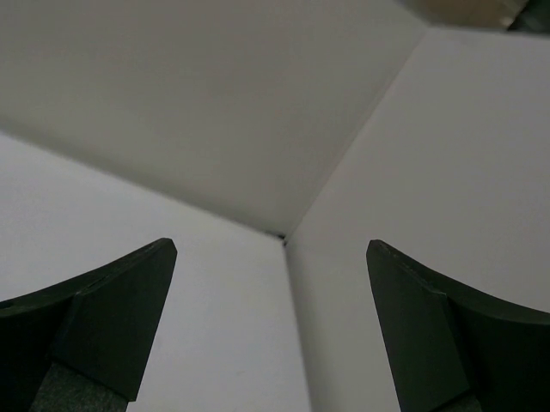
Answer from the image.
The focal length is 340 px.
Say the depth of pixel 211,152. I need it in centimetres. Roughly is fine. 74
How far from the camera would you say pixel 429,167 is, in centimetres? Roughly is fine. 50
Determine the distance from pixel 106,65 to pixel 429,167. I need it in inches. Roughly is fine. 24
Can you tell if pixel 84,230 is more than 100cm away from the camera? no
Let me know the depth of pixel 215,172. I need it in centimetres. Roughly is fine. 76
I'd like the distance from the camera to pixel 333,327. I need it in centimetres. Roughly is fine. 55
